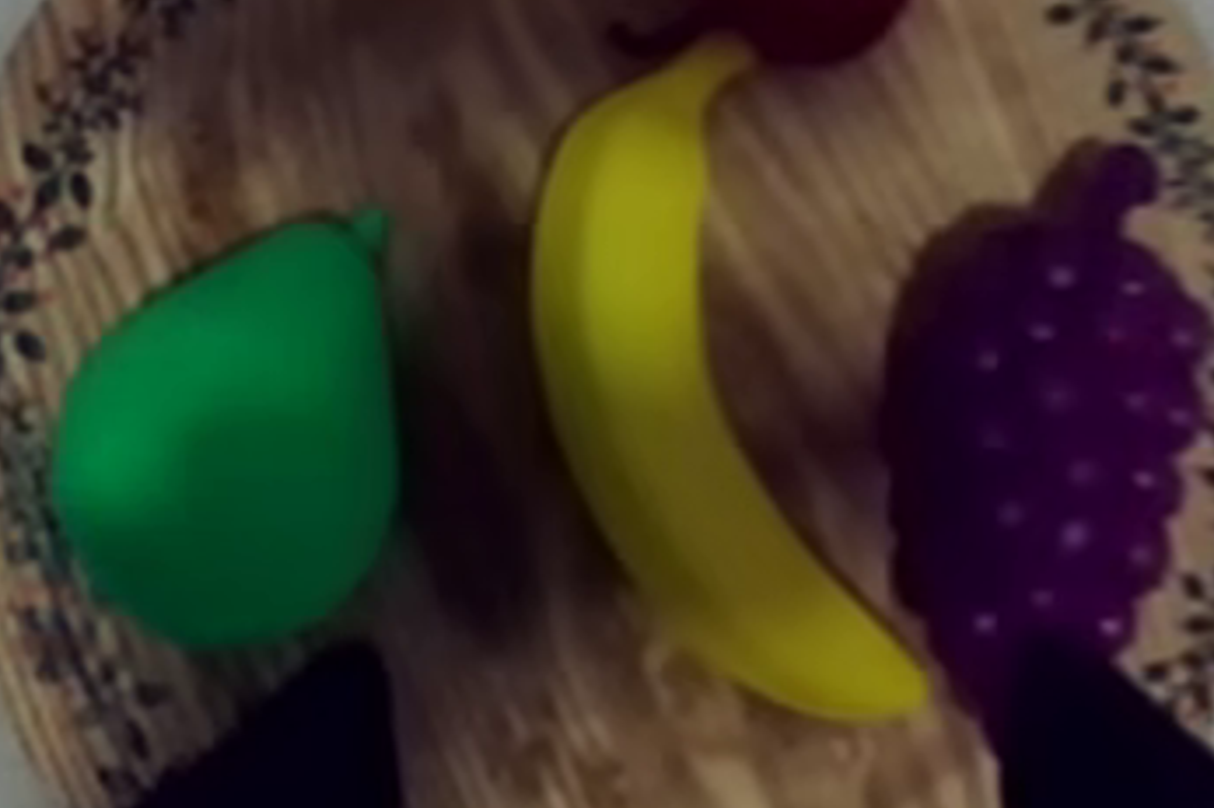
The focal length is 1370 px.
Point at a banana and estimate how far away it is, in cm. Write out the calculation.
Position in the image: (753, 603)
Edge pixels: (612, 91), (781, 701)
Span in the image = sqrt((781 - 612)^2 + (701 - 91)^2) = 633 px
True span: about 12.3 cm
Depth = focal length * true span / span in the image = 1370 * 12.3 / 633 = 26.6 cm
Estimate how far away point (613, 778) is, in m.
0.281
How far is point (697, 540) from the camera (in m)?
0.250
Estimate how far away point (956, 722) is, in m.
0.299
